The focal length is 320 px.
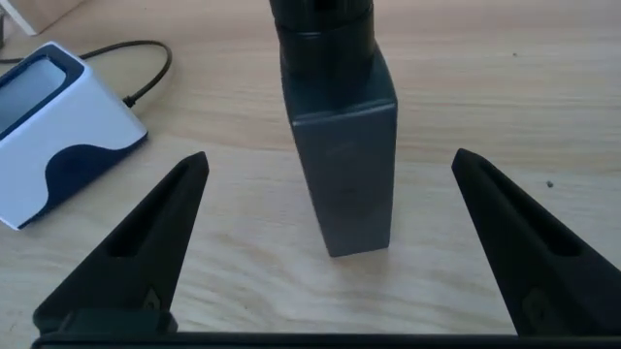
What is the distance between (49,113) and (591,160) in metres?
0.343

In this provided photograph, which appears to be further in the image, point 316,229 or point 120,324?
point 316,229

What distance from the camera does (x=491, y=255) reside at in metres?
0.095

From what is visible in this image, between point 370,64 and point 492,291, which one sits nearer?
point 370,64

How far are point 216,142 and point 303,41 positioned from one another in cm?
17.4

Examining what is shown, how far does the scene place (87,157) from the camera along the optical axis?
0.775 feet

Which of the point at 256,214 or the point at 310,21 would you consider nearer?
the point at 310,21

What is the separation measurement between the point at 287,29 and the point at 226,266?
138 mm

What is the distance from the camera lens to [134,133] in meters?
0.255

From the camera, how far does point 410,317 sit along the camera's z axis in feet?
0.492

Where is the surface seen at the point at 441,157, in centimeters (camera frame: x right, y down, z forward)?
(8.6, -1.0, 20.5)

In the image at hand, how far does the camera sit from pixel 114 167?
0.841 ft

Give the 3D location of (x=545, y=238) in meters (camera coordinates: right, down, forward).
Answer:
(0.061, 0.017, 0.081)

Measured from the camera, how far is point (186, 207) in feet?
0.326

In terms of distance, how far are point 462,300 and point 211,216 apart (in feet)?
0.504

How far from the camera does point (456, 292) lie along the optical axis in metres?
0.154

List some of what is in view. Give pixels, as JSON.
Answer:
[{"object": "bottle", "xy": [342, 155]}]

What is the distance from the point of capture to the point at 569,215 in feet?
0.551
